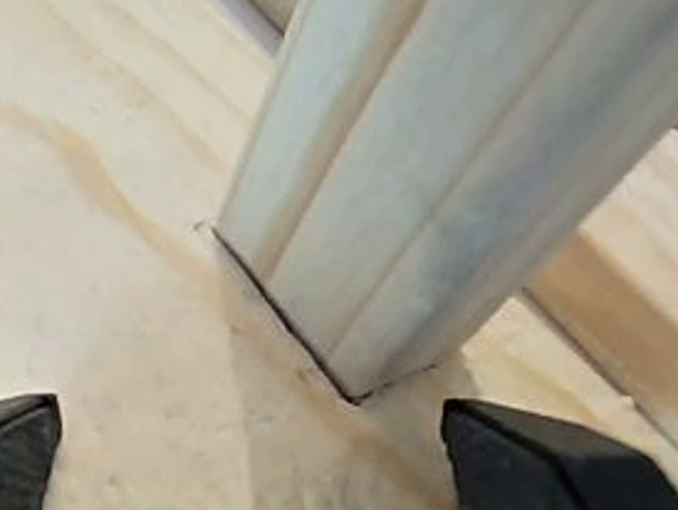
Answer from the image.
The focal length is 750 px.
Point (313, 206) is at a depth of 0.100 m.
The distance of point (627, 310) from point (77, 493) is about 0.091 m.
The z-distance from the camera to point (627, 310) is 0.129 m.
In camera coordinates, point (77, 350) has a depth of 0.101 m.
